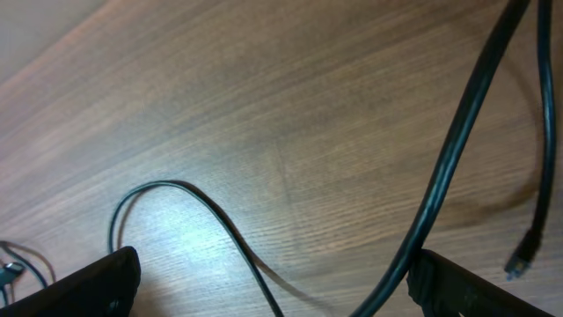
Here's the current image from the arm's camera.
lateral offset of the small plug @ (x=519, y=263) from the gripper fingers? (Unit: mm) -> 149 to the right
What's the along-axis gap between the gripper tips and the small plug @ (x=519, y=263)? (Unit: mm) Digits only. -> 62
